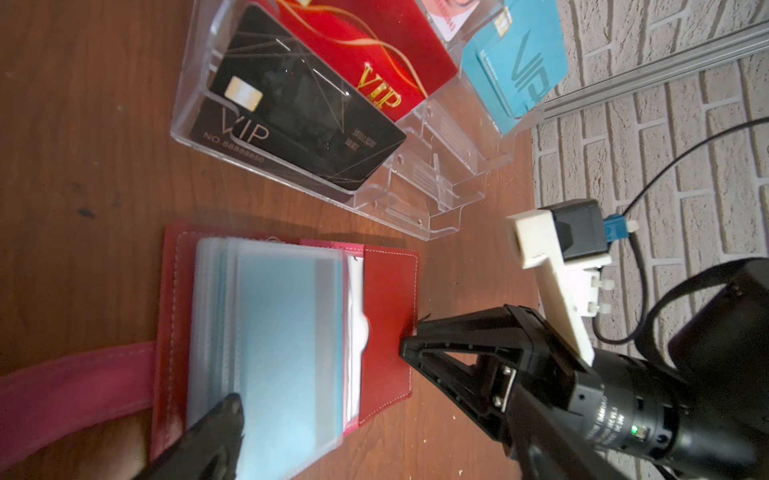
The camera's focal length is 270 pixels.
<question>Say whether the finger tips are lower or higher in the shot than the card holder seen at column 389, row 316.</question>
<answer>In the shot, the finger tips appear lower than the card holder seen at column 389, row 316.</answer>
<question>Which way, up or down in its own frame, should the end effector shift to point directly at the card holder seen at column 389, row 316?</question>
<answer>It's down.</answer>
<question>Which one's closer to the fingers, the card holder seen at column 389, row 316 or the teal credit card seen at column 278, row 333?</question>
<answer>It's the teal credit card.</answer>
